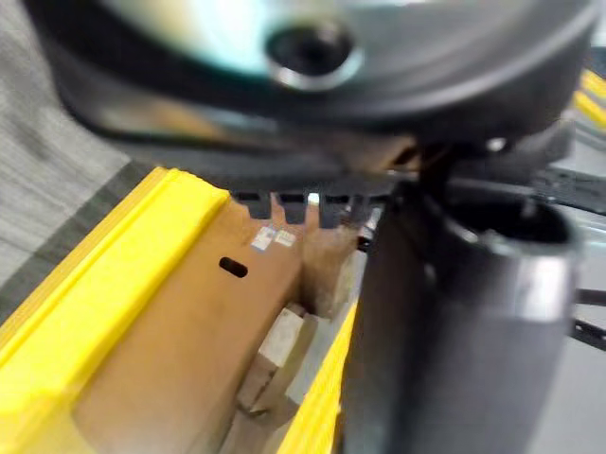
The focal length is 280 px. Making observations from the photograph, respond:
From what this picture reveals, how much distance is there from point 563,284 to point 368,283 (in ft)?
0.13

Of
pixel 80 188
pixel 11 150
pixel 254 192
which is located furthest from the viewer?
pixel 80 188

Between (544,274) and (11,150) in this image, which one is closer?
(544,274)

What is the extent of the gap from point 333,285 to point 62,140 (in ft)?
2.08

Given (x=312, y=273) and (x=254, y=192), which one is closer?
(x=254, y=192)

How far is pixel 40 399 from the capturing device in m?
0.53

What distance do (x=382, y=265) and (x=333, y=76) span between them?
0.131ft

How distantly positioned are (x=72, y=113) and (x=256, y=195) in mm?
62

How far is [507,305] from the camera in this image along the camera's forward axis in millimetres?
43

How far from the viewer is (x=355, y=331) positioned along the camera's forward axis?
0.257 ft

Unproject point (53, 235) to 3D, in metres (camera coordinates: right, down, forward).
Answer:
(-0.588, -0.018, 0.625)

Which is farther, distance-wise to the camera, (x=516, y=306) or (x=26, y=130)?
(x=26, y=130)

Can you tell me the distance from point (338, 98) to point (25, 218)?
805mm

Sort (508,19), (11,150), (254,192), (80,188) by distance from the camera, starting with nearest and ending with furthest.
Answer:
(508,19) < (254,192) < (11,150) < (80,188)

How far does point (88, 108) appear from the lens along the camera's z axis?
0.147 ft

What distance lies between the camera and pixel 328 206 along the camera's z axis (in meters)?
0.11

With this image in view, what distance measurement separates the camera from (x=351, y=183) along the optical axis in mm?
71

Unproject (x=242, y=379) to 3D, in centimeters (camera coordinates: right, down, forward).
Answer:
(-13.2, 24.4, 50.8)

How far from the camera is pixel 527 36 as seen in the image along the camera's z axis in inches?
1.44

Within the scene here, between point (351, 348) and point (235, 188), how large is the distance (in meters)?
0.06

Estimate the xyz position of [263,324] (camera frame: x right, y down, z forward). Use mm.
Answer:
(-100, 155, 537)

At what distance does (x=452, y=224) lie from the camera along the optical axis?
0.152 ft

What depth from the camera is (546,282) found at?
42mm
